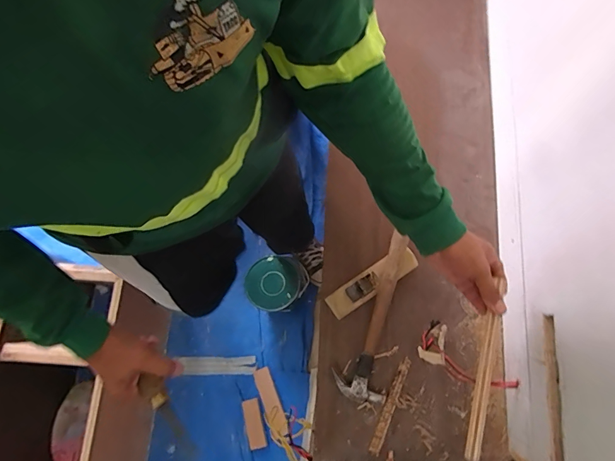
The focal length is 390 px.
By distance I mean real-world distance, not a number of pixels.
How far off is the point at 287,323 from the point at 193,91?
119.0 cm

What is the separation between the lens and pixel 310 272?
54.58 inches

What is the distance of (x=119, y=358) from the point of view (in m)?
0.58

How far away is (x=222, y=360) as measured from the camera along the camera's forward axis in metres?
1.38

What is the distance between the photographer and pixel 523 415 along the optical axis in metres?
0.59

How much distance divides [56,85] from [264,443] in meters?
1.33

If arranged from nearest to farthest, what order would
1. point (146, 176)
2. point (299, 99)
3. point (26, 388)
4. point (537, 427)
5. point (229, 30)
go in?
point (229, 30) < point (146, 176) < point (299, 99) < point (537, 427) < point (26, 388)

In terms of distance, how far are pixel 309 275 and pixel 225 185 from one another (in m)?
0.96

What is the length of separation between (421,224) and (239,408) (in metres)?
1.12

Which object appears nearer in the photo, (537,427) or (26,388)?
(537,427)

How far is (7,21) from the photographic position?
195mm

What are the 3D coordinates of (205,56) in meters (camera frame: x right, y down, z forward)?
(-0.063, -0.110, 0.257)

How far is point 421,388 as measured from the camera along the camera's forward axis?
2.209 feet

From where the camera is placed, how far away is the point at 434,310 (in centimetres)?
71.2

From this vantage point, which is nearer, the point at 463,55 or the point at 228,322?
the point at 463,55

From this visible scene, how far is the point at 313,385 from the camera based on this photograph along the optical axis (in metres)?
1.30

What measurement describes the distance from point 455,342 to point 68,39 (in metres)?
0.70

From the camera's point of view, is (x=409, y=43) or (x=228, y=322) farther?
(x=228, y=322)

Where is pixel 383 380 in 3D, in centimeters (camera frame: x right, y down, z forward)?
(14.1, 27.5, 69.5)

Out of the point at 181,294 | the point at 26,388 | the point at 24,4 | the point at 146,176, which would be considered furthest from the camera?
the point at 26,388

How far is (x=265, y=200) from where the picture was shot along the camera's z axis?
0.86 m

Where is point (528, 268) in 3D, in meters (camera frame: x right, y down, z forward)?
(0.356, 0.062, 0.581)

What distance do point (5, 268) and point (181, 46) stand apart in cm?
35.9
